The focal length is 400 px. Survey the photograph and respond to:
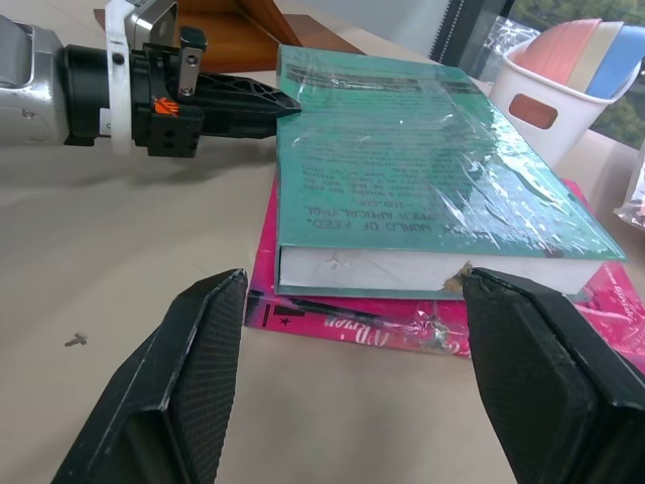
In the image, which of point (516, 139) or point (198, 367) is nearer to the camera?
point (198, 367)

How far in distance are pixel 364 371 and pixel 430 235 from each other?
6.8 cm

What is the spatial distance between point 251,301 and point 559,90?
28.3cm

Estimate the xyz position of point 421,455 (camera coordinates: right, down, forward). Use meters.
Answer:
(0.041, 0.084, 0.156)

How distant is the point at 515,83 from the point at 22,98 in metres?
0.332

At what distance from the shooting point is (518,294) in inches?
3.05

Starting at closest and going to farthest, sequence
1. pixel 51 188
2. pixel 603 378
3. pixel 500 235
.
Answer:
pixel 603 378 → pixel 500 235 → pixel 51 188

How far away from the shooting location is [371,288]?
18.0 cm

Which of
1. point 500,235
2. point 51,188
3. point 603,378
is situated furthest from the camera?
point 51,188

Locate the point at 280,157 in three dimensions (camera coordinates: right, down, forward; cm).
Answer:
(-2.0, -4.4, 20.9)

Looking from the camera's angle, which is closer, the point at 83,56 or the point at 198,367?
the point at 198,367

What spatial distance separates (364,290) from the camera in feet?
0.587

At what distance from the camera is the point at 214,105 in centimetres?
22.6

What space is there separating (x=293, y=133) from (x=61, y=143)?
12.3 centimetres

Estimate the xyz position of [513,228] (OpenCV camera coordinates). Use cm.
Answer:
(8.9, -0.6, 18.1)

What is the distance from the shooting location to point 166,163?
0.888 feet

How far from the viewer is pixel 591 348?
63 millimetres

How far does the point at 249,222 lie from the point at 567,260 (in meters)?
0.170

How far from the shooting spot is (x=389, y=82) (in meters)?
0.308

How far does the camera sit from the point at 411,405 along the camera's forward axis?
171mm

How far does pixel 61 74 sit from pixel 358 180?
0.159 meters

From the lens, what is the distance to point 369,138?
9.21 inches

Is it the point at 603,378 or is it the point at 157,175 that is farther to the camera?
the point at 157,175
